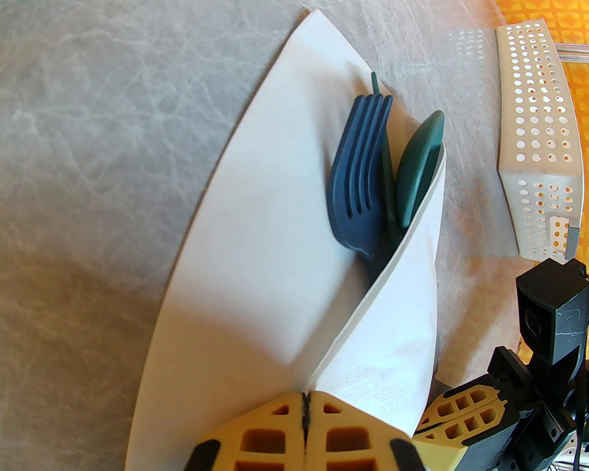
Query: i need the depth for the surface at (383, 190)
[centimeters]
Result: Estimated at 9.7 centimeters.
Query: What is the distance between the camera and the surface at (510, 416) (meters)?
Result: That's 0.119 meters.
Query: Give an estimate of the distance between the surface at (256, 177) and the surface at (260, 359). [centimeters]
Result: Estimated: 4.9 centimeters.
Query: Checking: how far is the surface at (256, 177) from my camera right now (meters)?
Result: The camera is 0.075 meters from the surface at (256, 177).
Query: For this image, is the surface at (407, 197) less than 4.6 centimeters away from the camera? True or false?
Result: false
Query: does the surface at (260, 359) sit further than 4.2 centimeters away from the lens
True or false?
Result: true
